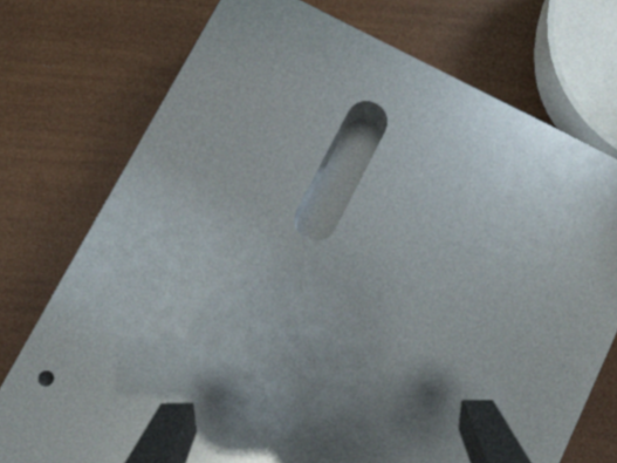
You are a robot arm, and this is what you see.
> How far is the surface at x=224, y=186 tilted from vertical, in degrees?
about 90°
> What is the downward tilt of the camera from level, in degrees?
about 82°
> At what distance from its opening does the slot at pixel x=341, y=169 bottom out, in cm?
about 2 cm
